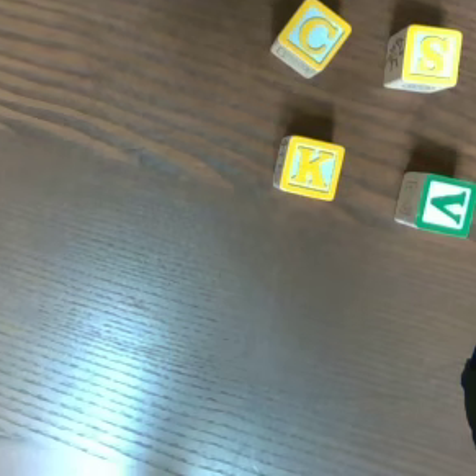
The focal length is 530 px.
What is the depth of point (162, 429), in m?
0.32
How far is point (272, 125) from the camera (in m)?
0.31
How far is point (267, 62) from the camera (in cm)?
31.2
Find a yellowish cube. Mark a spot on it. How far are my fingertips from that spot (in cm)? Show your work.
Where the fingertips would meet: pixel (193, 370), depth: about 9.5 cm
Yellowish cube: pixel (309, 164), depth: about 28.5 cm
Ahead = object depth - fingertip depth = 28.5 - 9.5 = 19.0 cm
Right of the fingertips: about 6.1 cm
Down from the fingertips: about -4.3 cm
Straight-line distance = sqrt(ahead^2 + right^2 + down^2) = sqrt(19.0^2 + 6.1^2 + (-4.3)^2) = 20.4 cm
